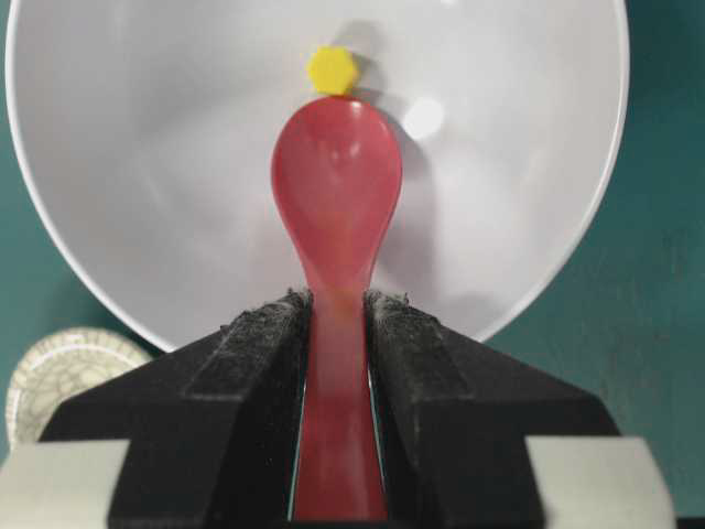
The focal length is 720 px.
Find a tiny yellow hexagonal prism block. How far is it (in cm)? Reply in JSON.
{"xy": [329, 68], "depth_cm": 20.4}
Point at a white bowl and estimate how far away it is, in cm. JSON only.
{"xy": [132, 165], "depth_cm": 20.2}
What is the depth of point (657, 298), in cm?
23.2
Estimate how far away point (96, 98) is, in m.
0.196
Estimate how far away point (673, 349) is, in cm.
23.5
